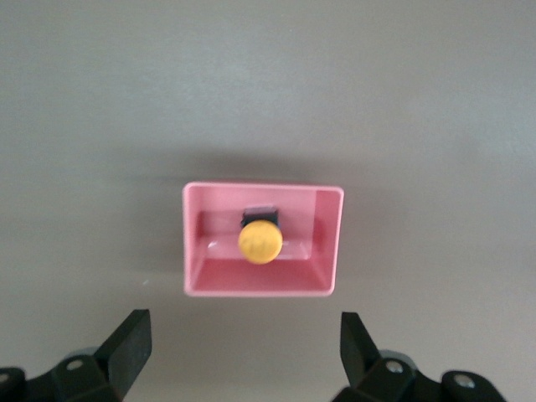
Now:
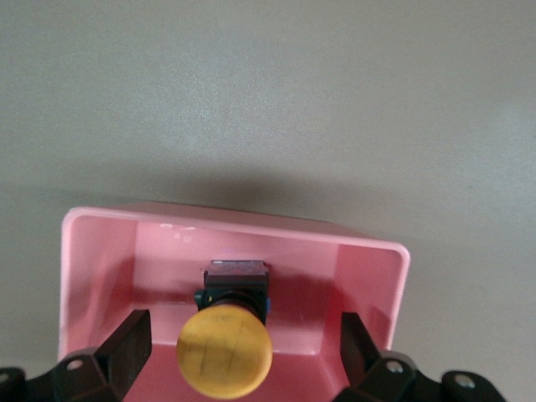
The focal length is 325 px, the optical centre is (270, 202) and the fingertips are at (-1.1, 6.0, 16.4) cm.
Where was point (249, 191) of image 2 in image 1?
[263, 167]
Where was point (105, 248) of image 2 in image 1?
[194, 204]
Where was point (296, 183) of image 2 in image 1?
[288, 160]
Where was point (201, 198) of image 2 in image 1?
[237, 173]
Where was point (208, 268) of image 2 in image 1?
[245, 211]
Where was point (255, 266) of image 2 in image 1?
[269, 209]
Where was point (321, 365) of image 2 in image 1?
[312, 263]
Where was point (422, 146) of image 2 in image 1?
[359, 132]
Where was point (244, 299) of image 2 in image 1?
[266, 219]
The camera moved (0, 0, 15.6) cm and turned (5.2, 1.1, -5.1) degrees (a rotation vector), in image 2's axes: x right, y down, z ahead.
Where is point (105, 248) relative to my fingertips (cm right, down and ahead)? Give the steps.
Match in image 1: (194, 204)
Lens distortion: small
With the camera's turn undone = (194, 204) rotated by (-5.2, -1.1, 5.1) degrees = (186, 227)
Shift in x = 186 - 105 = 81 px
Pixels from centre = 186 - 270 = -84 px
Depth = (focal length * move right - pixels from centre * move ahead) / shift = (325 * 0 - (-84) * 15.6) / 81 = (0 - (-1310.4)) / 81 = 1310.4 / 81 = 16.2 cm
Right of the camera = (x - centre x) * depth / focal length = (105 - 270) * 16.2 / 325 = -8.2 cm
Down from the camera = (y - centre y) * depth / focal length = (248 - 202) * 16.2 / 325 = 2.3 cm
Offset = (right, down, depth) - fingertips = (-8.2, 2.3, 16.2) - (-1.1, 6.0, 16.4) = (-7.1, -3.7, -0.2) cm
Between the fingers? no
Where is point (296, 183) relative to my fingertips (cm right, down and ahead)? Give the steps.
Match in image 1: (288, 160)
Lens distortion: small, but the point shifts too little to triangulate reliably
Depth ≈ 20.0 cm
Right of the camera = (x - centre x) * depth / focal length = (296 - 270) * 20.0 / 325 = 1.6 cm
Down from the camera = (y - centre y) * depth / focal length = (183 - 202) * 20.0 / 325 = -1.2 cm
Offset = (right, down, depth) - fingertips = (1.6, -1.2, 20.0) - (-1.1, 6.0, 16.4) = (2.7, -7.2, 3.6) cm
Between the fingers? no
